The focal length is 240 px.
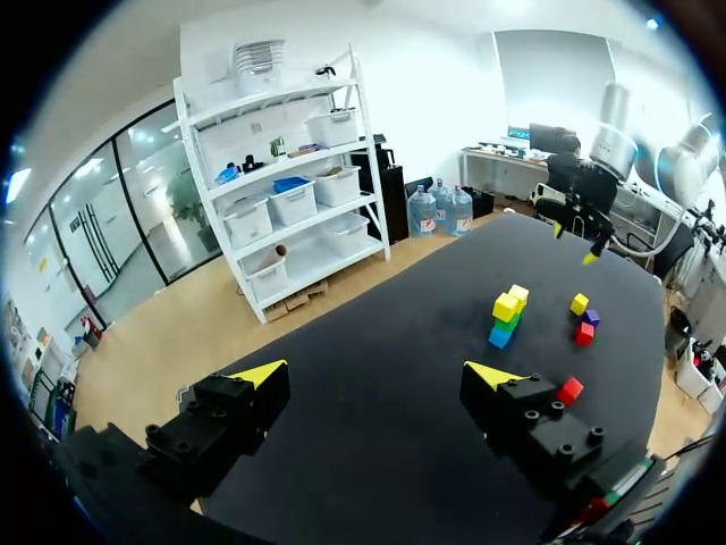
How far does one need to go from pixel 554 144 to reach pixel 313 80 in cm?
241.0

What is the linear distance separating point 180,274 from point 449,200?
3.20 metres

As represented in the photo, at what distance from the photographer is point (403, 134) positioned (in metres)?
2.12

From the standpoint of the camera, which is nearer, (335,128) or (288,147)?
(335,128)

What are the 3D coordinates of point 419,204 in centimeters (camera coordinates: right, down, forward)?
(39.8, -63.8, 200.7)

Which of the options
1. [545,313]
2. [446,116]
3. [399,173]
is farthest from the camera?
[446,116]

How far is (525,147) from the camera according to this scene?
6.974 ft

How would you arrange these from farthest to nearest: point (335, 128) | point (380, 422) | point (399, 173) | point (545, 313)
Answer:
point (399, 173)
point (335, 128)
point (545, 313)
point (380, 422)

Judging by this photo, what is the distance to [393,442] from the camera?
265 mm

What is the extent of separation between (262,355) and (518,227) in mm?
822

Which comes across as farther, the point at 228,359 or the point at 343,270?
the point at 343,270

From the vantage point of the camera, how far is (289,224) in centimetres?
139.9

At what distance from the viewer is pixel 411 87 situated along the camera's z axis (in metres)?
1.89

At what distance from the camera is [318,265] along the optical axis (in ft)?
5.61

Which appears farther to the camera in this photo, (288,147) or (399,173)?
(399,173)

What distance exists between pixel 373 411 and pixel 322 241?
1702 millimetres

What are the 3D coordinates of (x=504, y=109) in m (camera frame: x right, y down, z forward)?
(1.825, -2.351, 2.353)

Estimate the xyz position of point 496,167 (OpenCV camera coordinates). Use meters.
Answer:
(1.603, -1.441, 2.593)

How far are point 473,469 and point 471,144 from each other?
329.5 cm

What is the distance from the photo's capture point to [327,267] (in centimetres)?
167.9

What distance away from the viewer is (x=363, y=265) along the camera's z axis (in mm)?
1923

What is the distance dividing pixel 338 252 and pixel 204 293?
1446 mm

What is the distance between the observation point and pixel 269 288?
1.49 meters
